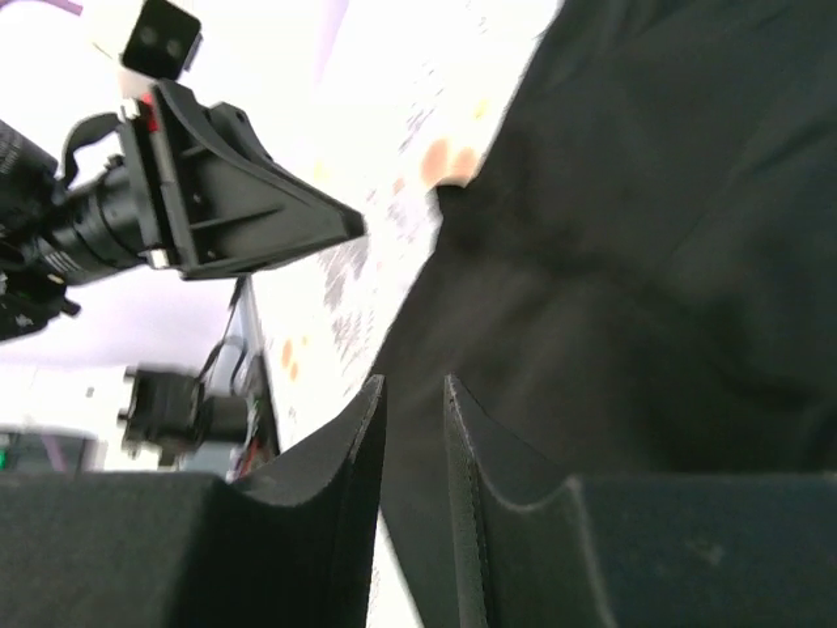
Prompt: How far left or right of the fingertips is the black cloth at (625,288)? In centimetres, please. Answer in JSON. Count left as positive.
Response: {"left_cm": -8}

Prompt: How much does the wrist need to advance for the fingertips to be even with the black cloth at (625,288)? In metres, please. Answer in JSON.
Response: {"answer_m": 0.06}

